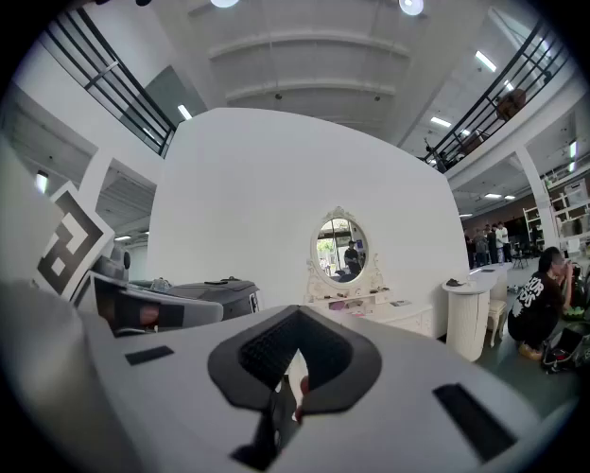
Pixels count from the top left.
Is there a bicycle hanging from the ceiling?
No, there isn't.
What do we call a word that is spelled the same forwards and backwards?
It is called a palindrome.
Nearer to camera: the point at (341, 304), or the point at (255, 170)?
the point at (341, 304)
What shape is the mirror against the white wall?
The mirror is oval.
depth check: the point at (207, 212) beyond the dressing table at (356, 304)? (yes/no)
yes
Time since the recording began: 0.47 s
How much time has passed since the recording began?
0.47 s have passed since the recording began.
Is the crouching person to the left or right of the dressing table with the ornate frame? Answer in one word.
Right
